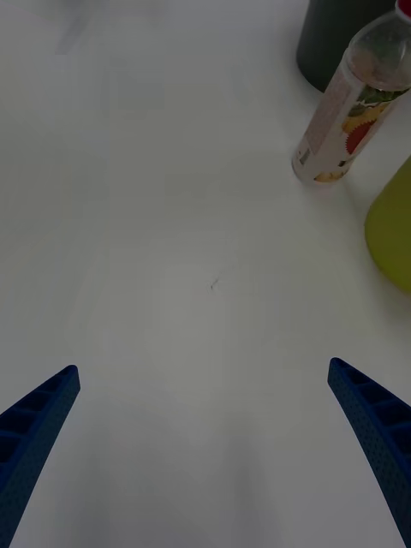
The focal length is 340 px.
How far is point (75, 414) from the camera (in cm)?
29.3
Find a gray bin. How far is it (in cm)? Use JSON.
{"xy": [336, 38], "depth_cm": 41.1}
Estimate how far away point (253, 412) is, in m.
0.314
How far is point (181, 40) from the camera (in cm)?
48.1
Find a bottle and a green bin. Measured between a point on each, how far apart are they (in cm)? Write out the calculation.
Bottle: at (353, 107), depth ≈ 30.7 cm
Green bin: at (393, 232), depth ≈ 34.4 cm
Gap in the image plane ≈ 12.5 cm
Depth gap = 34.4 - 30.7 = 3.7 cm
Total distance = √(gap in the image plane² + depth gap²) = √(12.5² + 3.7²) = 13.0 cm
